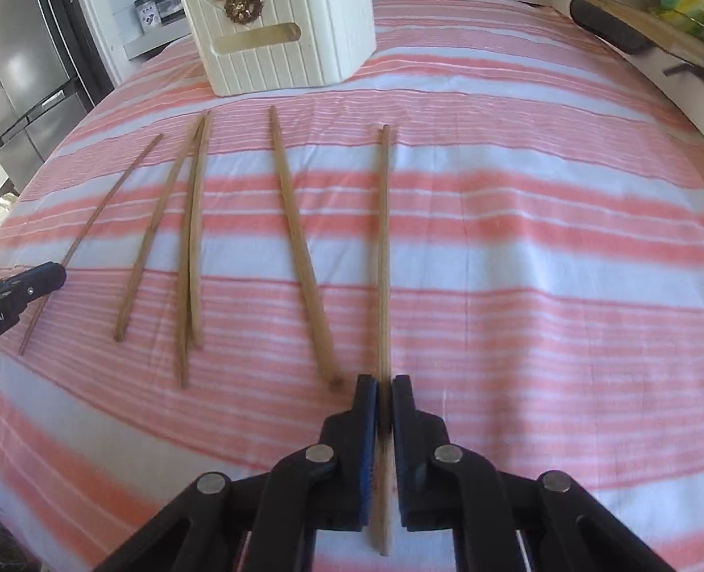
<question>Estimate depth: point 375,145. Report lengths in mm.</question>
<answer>212</answer>
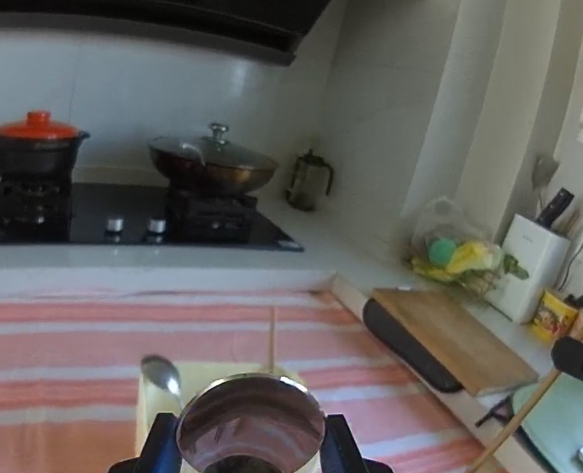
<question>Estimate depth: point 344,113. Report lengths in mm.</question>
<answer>1305</answer>
